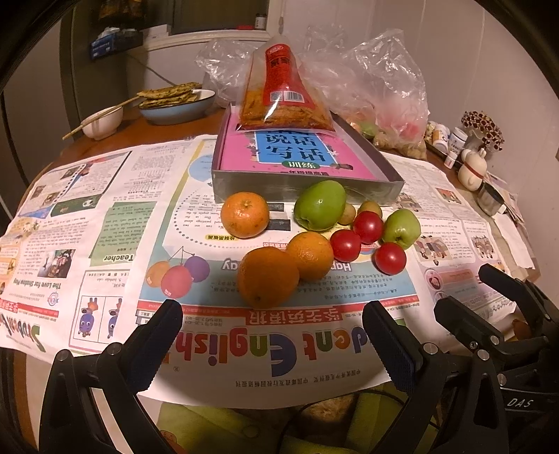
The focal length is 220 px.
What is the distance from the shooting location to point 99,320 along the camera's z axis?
115 millimetres

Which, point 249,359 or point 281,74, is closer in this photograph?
point 249,359

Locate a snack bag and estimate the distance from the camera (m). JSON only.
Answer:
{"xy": [283, 94], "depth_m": 0.328}

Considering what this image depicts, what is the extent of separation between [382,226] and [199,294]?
177 mm

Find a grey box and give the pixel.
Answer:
[307, 187]

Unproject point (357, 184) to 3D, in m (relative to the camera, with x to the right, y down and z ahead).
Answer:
(0.085, -0.047, 0.222)

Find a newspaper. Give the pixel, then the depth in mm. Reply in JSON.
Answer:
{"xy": [103, 224], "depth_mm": 180}

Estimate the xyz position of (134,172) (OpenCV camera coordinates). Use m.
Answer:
(-0.207, -0.081, 0.253)

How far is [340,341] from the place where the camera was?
13.6cm

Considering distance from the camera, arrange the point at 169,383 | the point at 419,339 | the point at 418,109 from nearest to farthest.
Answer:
the point at 169,383, the point at 419,339, the point at 418,109

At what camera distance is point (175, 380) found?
10.2cm

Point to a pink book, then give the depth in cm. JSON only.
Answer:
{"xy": [297, 154], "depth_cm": 30.1}

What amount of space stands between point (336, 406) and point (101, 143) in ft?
2.099

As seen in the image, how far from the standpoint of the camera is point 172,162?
10.84 inches

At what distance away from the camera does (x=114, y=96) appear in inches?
29.51

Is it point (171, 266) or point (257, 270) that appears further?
point (171, 266)

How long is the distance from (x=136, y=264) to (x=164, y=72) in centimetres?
135.5

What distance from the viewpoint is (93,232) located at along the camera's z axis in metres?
0.171

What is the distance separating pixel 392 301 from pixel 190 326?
16.5cm

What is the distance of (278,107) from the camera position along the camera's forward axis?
1.100 ft

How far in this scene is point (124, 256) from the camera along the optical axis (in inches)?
6.28
